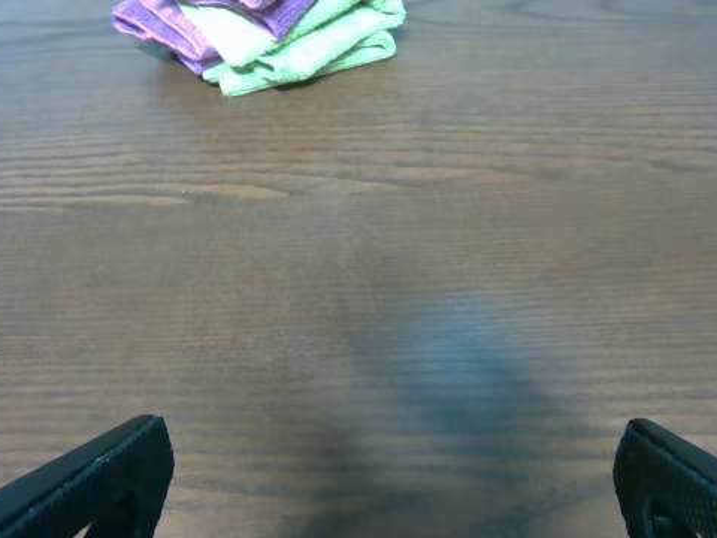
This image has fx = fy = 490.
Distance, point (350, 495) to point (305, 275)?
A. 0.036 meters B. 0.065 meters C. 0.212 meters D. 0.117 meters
D.
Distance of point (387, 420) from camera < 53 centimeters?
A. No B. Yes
B.
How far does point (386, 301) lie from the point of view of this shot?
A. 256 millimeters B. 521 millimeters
A.
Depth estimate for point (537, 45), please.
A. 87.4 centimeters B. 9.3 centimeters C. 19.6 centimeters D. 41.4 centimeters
D.
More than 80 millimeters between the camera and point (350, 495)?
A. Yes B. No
A.
